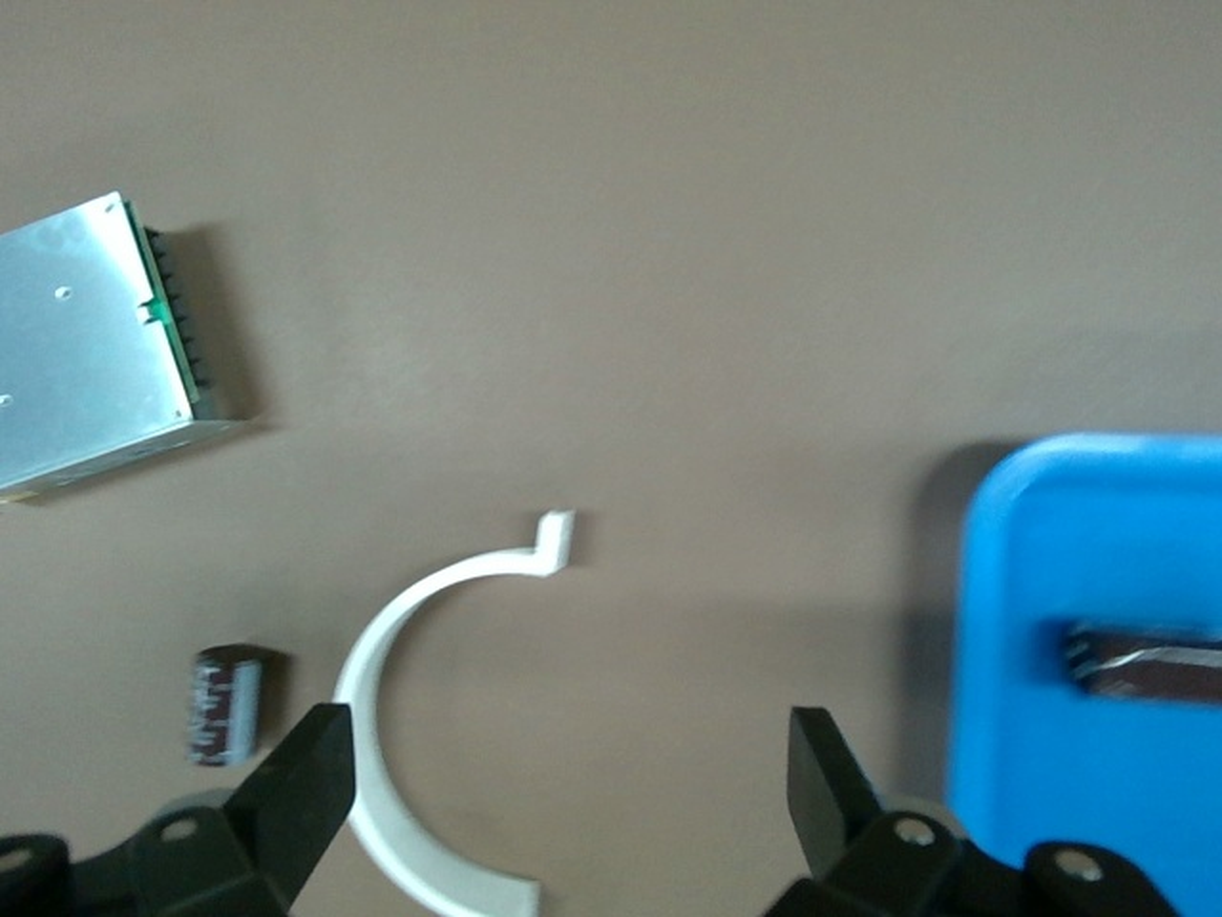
Suppose you trimmed away the left half of the picture. Would most of the silver metal box near (104, 390) remain?
no
Panning which way, right or left, would be a mistake if you want the dark electrolytic capacitor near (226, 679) centred in the shot?
right
